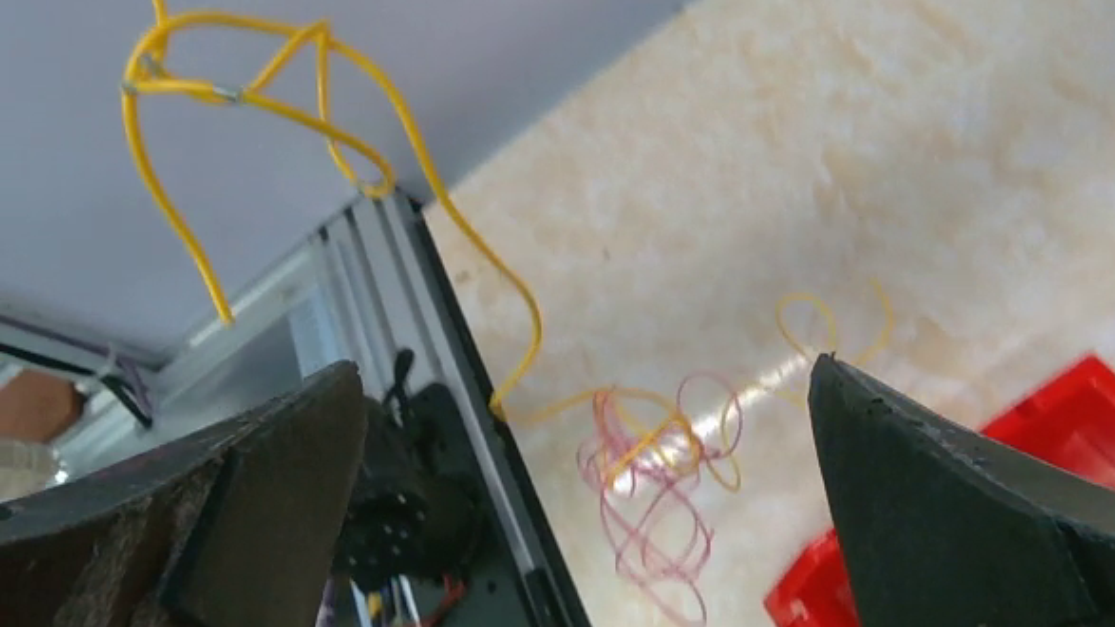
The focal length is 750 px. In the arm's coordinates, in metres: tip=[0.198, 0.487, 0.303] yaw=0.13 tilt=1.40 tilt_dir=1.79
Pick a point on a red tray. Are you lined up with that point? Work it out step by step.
Red tray: pixel (1087, 422)
Spot straight below the gripper: (802, 541)
Offset right in the picture ≈ 0.119 m
Offset up in the picture ≈ 0.039 m
Picture right, in the arm's axes = (cos(yaw), sin(yaw)) = (cos(0.13), sin(0.13)) = (0.992, 0.130)
Picture up, in the arm's axes = (-sin(yaw), cos(yaw)) = (-0.130, 0.992)
Move = offset right * picture right + offset up * picture up = 0.119 * (0.992, 0.130) + 0.039 * (-0.130, 0.992) = (0.113, 0.054) m
Target = tip + move = (0.198, 0.487) + (0.113, 0.054) = (0.311, 0.541) m
Length of the move = sqrt(0.113^2 + 0.054^2) = 0.125 m
Lined up (within 0.02 m)? 0.125 >= 0.02, so no
